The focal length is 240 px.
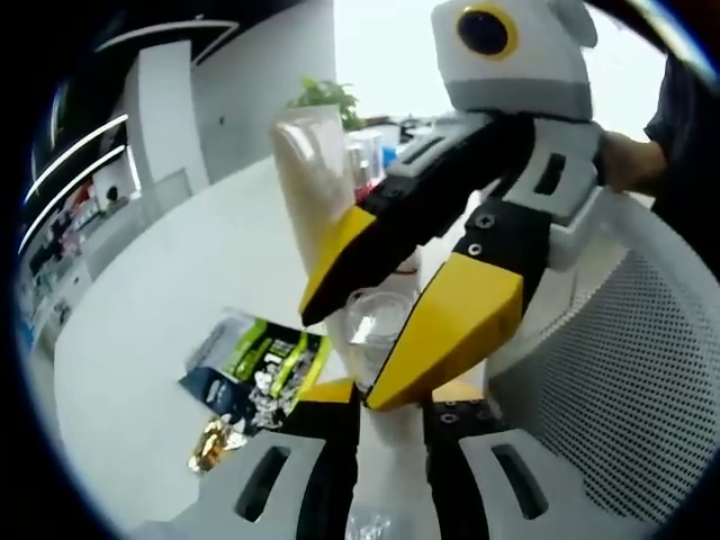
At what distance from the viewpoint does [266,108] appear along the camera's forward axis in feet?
6.14

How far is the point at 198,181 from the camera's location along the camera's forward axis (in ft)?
6.51

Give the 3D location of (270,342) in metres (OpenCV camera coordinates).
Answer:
(-0.111, 0.064, 0.210)

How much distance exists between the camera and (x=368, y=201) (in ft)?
0.30

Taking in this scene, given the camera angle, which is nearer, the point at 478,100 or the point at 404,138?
the point at 478,100

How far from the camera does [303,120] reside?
7.8cm

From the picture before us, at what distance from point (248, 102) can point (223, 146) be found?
26.70 inches

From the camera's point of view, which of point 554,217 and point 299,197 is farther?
point 299,197

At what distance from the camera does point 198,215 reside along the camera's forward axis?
55.2 centimetres

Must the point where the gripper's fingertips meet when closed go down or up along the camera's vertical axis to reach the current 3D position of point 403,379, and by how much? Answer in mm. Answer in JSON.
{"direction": "up", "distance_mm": 26}

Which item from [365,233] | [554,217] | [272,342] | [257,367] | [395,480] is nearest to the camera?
[554,217]

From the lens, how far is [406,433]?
147mm

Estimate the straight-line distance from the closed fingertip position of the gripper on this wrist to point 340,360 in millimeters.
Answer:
83

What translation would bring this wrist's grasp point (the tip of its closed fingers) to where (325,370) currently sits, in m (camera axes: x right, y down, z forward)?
(-0.047, 0.030, 0.067)

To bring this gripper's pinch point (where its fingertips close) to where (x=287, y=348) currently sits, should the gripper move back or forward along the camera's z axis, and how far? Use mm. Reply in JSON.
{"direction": "forward", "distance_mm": 82}

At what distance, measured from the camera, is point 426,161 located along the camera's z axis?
3.51 inches

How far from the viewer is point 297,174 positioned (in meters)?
0.08

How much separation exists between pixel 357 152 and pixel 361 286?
0.09 m

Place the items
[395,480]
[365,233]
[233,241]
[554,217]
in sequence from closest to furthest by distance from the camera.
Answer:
[554,217]
[365,233]
[395,480]
[233,241]

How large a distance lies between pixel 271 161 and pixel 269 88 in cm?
166.3

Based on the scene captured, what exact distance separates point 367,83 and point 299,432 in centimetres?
240.8

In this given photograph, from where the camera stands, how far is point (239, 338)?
0.21 m

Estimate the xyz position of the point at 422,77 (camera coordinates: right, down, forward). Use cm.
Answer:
(33.7, -174.1, 151.4)

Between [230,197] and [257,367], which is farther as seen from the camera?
[230,197]

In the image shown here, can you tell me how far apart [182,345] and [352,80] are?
2383 millimetres

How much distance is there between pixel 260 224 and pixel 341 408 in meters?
0.45

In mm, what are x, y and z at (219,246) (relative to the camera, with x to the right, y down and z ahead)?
(-312, -58, 376)
